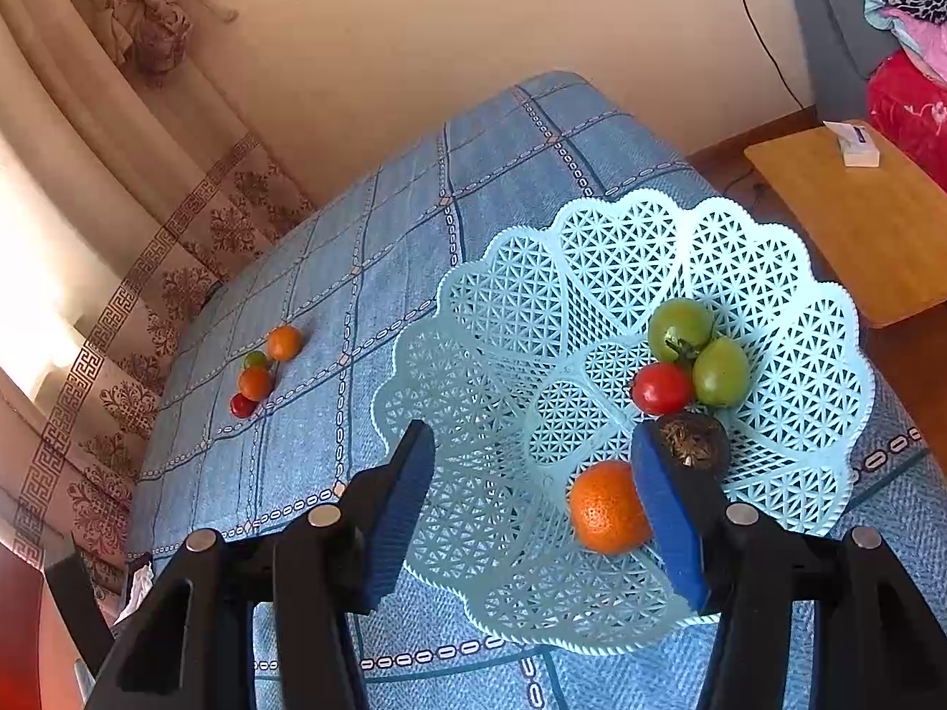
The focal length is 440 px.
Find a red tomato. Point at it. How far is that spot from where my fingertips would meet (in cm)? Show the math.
Where the fingertips would meet: at (532, 442), depth ≈ 12.9 cm
Red tomato: at (661, 387), depth ≈ 18.9 cm
Forward = object depth - fingertip depth = 18.9 - 12.9 = 6.0 cm
Right of the fingertips ≈ 5.8 cm
Down from the fingertips ≈ -0.7 cm
Straight-line distance = √(forward² + right² + down²) = √(6.0² + 5.8² + (-0.7)²) = 8.4 cm
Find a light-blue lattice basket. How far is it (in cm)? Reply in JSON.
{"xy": [505, 344], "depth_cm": 25.0}
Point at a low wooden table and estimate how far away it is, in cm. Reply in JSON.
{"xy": [871, 222], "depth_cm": 66.2}
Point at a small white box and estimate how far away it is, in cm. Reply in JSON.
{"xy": [854, 142], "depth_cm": 73.2}
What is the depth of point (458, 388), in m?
0.23
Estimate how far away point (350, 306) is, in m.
0.41
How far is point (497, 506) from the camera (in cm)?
19.4
